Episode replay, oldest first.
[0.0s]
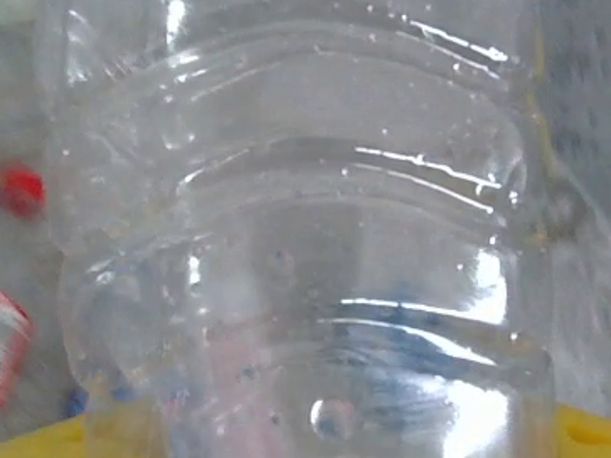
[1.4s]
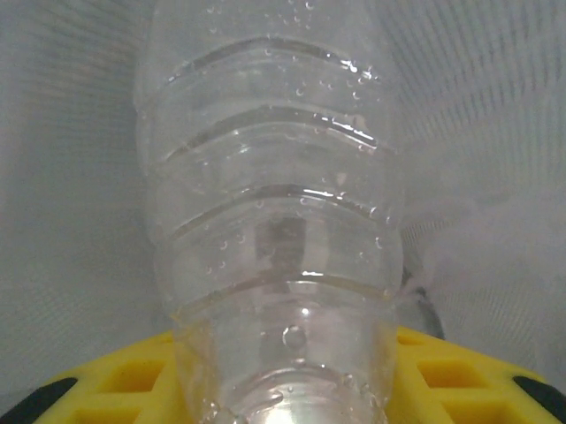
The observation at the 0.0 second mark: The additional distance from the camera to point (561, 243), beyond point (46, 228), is 7.0 in.
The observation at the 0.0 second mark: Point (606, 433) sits 3.1 in from the camera.
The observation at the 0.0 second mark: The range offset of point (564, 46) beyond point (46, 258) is 11.0 in.
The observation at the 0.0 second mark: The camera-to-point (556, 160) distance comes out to 25.8 in.
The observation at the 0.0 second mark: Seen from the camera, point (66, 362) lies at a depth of 15.0 in.
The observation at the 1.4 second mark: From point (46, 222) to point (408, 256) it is 15.1 in.
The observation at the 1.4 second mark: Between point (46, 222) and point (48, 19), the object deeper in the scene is point (46, 222).
